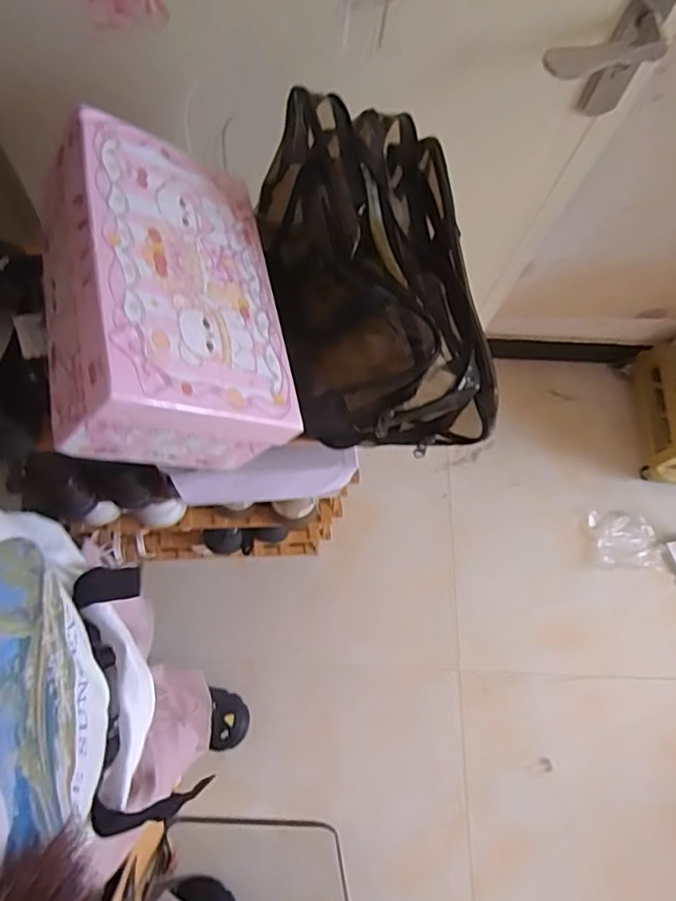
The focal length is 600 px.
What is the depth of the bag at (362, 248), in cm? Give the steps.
Edge pixels: (329, 93), (409, 447)
Physical span ≈ 35.6 cm
Span in pixels = √((409 - 329)² + (447 - 93)²) = 363 px
Depth = focal length × physical span / span in pixels = 600 × 35.6 / 363 = 58.8 cm
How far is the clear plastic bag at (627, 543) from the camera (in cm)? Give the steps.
Edge pixels: (589, 542), (659, 542)
Physical span ≈ 16.4 cm
Span in pixels = 659 - 589 = 70 px
Depth = focal length × physical span / span in pixels = 600 × 16.4 / 70 = 140.6 cm
